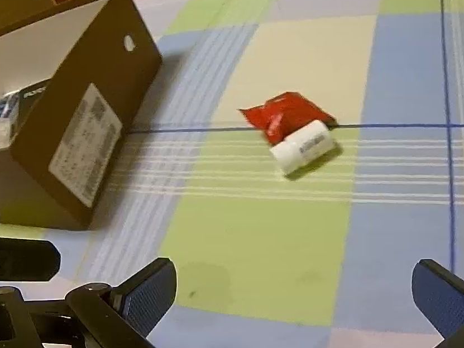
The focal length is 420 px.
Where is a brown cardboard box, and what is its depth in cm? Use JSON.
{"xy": [71, 135], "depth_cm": 33.3}
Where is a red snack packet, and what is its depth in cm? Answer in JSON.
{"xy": [287, 112], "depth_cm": 34.5}
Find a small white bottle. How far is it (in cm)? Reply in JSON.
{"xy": [304, 147], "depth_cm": 32.7}
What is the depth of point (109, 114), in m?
0.387
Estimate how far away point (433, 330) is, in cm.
23.5
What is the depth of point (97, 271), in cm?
32.1
